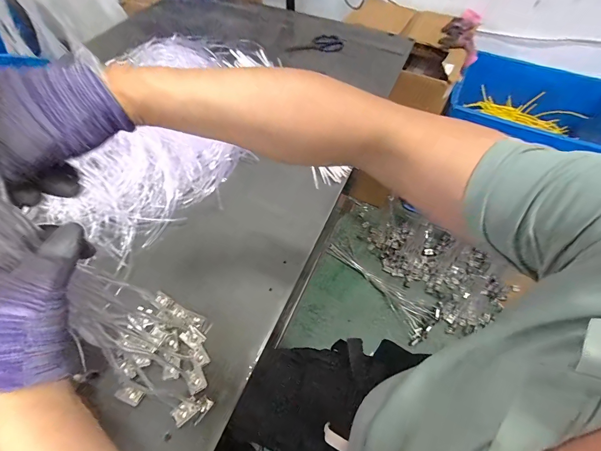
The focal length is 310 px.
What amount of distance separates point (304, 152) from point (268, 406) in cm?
51.4

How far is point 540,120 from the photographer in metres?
1.32

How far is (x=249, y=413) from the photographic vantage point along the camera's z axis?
574 mm

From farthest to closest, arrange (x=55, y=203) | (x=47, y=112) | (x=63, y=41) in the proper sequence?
(x=63, y=41) > (x=55, y=203) > (x=47, y=112)

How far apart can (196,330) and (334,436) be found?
26.1 cm

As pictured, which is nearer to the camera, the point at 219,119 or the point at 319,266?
the point at 219,119

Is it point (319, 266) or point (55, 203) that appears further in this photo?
point (319, 266)

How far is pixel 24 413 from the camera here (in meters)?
0.20

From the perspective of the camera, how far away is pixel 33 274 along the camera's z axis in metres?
0.22

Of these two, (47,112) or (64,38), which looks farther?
(64,38)

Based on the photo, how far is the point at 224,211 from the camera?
2.187ft

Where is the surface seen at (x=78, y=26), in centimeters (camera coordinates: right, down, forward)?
(-136.3, -122.3, 190.1)

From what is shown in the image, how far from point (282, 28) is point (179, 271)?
0.96m

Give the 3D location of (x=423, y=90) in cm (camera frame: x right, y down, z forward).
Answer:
(40.8, -45.0, 102.8)

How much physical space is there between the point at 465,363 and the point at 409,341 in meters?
1.08

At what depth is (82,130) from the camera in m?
0.21

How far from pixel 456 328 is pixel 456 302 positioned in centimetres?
10.1

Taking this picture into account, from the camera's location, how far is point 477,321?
1.27 m

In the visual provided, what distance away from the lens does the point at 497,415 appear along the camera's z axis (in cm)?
20.6

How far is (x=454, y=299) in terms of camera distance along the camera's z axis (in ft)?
4.24

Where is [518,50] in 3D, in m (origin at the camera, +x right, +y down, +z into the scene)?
(0.896, -0.719, 1.273)

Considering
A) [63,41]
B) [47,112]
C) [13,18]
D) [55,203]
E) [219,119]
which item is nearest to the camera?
[47,112]

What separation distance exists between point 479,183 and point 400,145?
0.220ft
